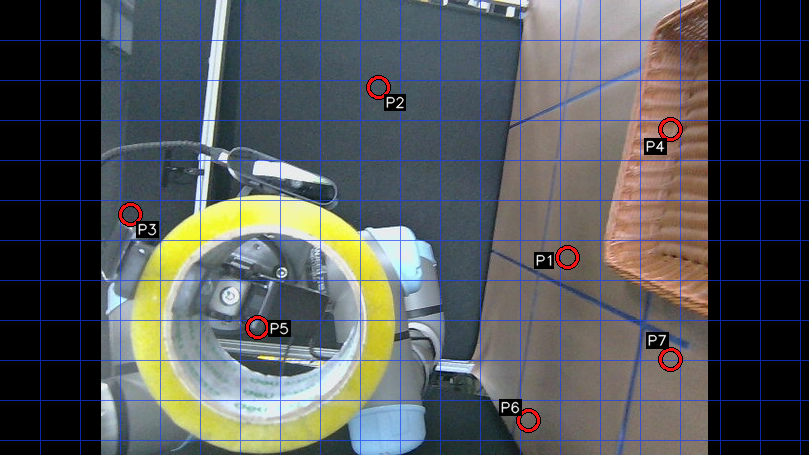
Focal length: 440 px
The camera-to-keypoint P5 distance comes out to 28.8 cm.
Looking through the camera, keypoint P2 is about 137.8 cm away.
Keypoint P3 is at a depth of 131.9 cm.
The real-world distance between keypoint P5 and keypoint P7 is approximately 54.1 cm.
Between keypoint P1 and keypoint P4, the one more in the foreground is keypoint P4.
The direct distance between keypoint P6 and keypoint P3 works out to 124.6 cm.
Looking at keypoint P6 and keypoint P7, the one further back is keypoint P6.
